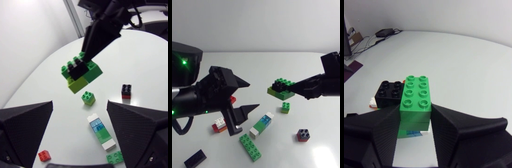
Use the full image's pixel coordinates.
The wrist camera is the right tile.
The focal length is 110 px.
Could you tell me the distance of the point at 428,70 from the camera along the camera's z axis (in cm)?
46.1

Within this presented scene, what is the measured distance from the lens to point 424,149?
0.250 metres

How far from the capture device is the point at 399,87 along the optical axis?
123 mm

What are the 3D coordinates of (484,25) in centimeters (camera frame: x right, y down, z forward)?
(34.8, -33.7, 49.5)

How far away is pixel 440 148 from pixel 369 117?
0.054m

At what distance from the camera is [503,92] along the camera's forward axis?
12.02 inches

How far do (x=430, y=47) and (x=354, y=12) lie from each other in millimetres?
1757

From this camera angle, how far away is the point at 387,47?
74.8 centimetres

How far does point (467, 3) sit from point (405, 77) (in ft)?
1.789

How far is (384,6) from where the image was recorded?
81.4cm

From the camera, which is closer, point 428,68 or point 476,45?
point 428,68

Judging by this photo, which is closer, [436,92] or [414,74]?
[436,92]

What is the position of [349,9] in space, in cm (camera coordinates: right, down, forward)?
(-150.2, -144.2, 124.4)

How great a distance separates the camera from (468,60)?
17.79 inches

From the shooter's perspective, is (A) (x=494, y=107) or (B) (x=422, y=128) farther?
(A) (x=494, y=107)

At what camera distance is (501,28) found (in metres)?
0.434

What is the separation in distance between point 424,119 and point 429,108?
1.4 cm
